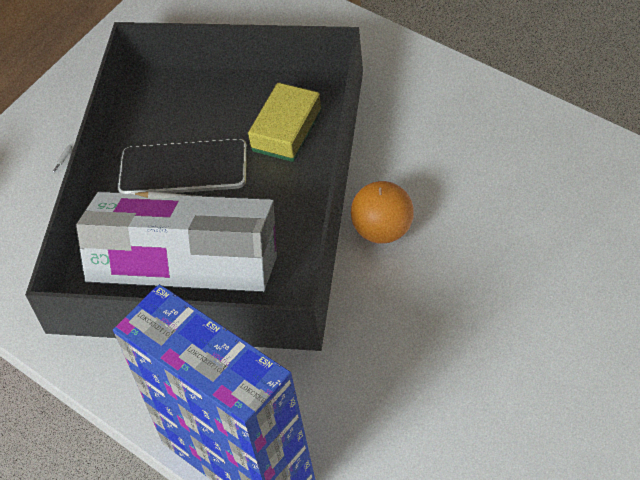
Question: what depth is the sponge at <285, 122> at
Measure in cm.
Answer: ~139 cm

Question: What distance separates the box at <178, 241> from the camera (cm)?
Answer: ~124 cm

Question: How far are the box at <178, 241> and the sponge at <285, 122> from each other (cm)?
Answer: ~23 cm

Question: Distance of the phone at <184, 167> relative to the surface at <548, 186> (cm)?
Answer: ~42 cm

